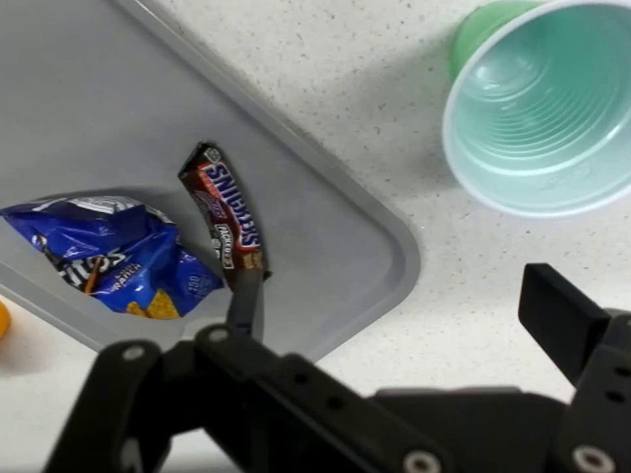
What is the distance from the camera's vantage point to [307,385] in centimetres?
8.9

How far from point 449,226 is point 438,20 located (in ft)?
0.477

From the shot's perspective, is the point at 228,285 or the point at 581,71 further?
the point at 228,285

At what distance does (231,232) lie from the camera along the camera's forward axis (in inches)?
14.10

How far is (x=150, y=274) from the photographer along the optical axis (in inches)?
13.15

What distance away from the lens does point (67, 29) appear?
1.001 feet

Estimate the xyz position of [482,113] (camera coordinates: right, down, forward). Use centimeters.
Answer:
(10.1, -7.4, 29.2)

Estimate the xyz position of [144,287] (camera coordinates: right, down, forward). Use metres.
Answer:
(-0.118, 0.035, 0.330)

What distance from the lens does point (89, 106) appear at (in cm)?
33.3

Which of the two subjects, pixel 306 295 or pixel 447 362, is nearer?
pixel 306 295

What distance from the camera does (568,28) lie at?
26.1cm

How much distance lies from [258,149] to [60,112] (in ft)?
0.476

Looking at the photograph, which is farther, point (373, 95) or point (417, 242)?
point (417, 242)

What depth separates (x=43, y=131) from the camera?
0.348m

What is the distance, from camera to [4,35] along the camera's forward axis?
1.022ft

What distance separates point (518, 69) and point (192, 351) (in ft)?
0.875

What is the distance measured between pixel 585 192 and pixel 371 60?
0.489ft

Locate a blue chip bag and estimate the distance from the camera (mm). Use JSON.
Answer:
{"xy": [114, 256], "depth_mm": 333}
